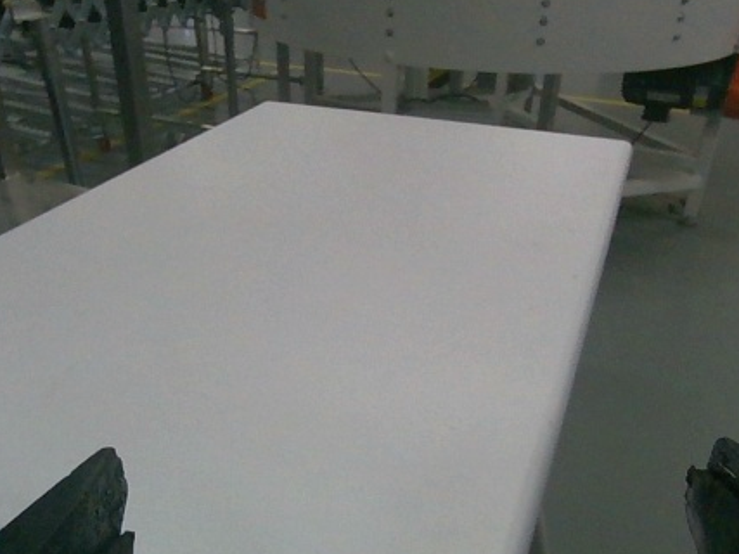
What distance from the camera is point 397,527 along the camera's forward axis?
333 millimetres

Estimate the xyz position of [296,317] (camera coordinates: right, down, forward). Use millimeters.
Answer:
(-51, 30, 497)

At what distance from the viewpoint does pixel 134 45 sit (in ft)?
3.938

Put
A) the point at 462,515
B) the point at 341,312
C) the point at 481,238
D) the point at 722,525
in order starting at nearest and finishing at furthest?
the point at 722,525 → the point at 462,515 → the point at 341,312 → the point at 481,238

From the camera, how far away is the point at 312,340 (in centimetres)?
47.2

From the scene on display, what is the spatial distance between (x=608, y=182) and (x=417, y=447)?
451 mm

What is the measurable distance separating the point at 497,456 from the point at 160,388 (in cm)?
20.4

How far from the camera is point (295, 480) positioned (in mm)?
359

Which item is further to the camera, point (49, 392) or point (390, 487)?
point (49, 392)

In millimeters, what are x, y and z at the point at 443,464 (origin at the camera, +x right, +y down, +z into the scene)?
(40, 100, 369)

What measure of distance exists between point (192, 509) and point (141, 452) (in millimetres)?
55

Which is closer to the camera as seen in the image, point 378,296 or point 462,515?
point 462,515

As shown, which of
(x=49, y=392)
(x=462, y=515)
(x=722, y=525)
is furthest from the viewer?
(x=49, y=392)

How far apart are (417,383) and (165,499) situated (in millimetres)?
164

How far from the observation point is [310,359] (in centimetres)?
45.3

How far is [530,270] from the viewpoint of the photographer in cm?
56.2

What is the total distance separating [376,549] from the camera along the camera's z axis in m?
0.321

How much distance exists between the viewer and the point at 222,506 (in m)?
0.342

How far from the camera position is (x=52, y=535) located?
3.05 inches

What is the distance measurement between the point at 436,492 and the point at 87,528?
0.287 metres

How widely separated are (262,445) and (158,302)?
0.181 m

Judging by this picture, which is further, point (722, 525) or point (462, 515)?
point (462, 515)

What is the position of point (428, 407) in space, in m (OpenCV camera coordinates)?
(0.035, 0.077, 0.410)
